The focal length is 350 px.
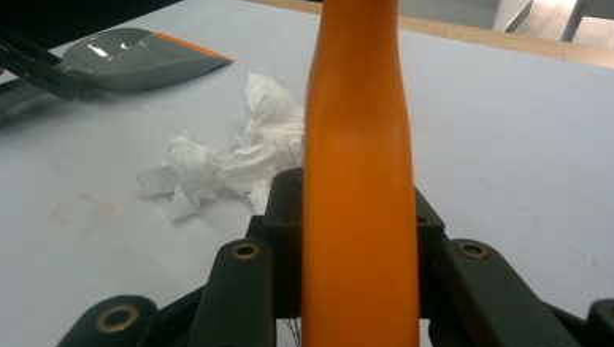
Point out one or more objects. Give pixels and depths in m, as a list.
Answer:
- orange brush handle (357, 184): 0.072 m

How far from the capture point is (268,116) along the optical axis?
259mm

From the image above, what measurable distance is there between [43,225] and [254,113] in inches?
6.67

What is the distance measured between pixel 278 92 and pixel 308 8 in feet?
1.200

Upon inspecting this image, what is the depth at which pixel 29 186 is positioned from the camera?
10.84 inches

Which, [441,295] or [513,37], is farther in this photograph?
[513,37]

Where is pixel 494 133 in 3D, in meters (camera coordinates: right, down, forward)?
(0.149, -0.032, 0.273)

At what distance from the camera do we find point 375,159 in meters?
0.073

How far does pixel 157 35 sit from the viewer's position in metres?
0.479

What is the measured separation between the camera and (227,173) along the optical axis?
231mm

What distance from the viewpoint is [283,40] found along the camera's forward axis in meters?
0.451

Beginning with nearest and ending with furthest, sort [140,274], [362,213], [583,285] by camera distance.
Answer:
[362,213] < [583,285] < [140,274]

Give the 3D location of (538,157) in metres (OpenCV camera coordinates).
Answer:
(0.169, -0.012, 0.250)

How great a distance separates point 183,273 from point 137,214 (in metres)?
0.067

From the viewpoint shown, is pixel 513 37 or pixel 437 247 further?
pixel 513 37

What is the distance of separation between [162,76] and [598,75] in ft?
1.425

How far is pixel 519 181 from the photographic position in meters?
0.235

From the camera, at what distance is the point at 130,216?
0.242 m
